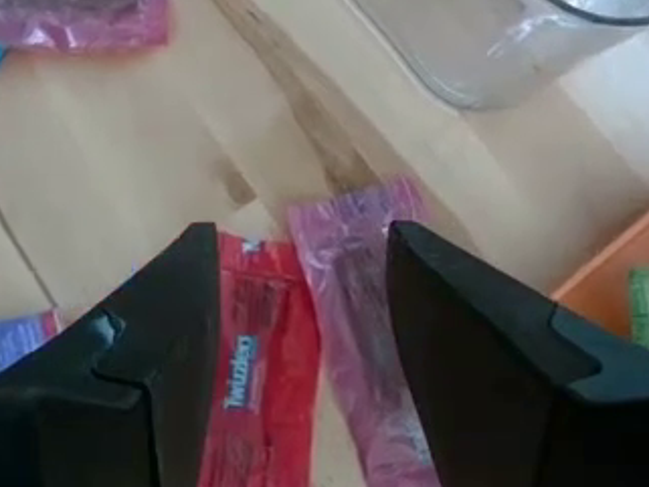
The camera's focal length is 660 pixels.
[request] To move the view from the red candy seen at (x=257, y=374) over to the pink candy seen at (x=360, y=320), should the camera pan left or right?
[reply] right
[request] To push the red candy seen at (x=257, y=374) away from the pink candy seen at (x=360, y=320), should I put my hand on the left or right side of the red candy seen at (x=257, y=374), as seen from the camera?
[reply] right
